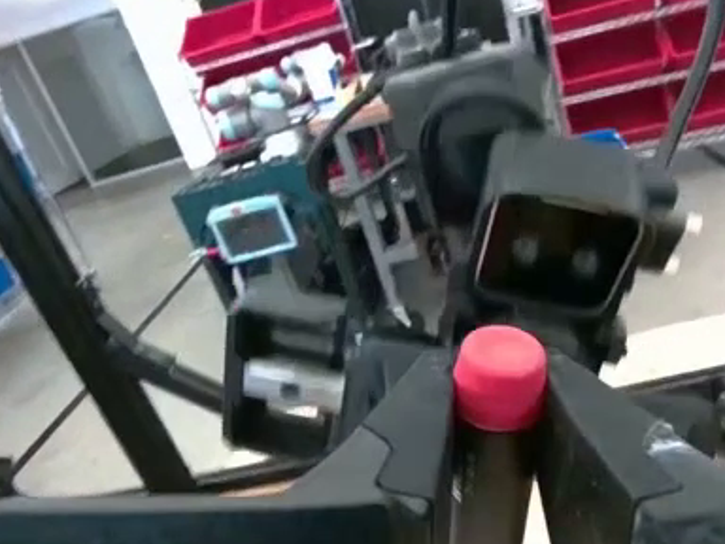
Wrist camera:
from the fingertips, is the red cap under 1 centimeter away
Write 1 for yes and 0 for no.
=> 0
